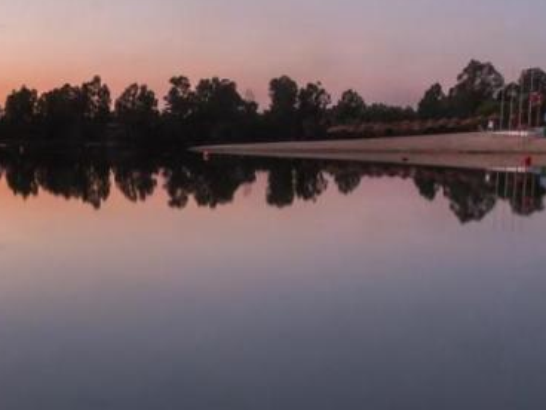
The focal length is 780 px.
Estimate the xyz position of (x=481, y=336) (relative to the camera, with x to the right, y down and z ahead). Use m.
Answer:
(3.12, 2.07, 13.00)

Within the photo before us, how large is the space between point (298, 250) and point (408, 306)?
6.49m

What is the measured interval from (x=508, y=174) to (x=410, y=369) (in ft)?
155

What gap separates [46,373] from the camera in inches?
384

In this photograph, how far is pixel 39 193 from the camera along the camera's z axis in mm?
36381

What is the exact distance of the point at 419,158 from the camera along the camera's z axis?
265 ft

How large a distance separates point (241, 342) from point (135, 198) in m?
24.4

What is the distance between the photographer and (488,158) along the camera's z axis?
249 ft

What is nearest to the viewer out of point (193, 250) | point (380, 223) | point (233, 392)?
point (233, 392)

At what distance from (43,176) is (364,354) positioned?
42196 mm

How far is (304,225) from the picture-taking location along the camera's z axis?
87.7ft

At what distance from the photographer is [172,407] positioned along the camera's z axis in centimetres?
888

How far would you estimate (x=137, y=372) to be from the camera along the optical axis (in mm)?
10091

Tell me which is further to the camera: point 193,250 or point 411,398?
point 193,250

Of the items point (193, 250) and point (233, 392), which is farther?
point (193, 250)

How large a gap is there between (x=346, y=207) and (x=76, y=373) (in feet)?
79.4

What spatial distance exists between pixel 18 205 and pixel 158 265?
14.8m

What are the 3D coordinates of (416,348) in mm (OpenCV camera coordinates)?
(2004, 2116, 12016)

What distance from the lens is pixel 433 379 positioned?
1058 cm

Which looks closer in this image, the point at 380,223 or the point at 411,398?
the point at 411,398

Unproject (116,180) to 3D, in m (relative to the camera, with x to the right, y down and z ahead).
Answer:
(-9.71, -1.53, 47.35)

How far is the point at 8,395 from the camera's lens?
8.85 meters

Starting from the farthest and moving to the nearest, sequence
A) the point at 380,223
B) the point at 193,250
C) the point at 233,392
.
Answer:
1. the point at 380,223
2. the point at 193,250
3. the point at 233,392
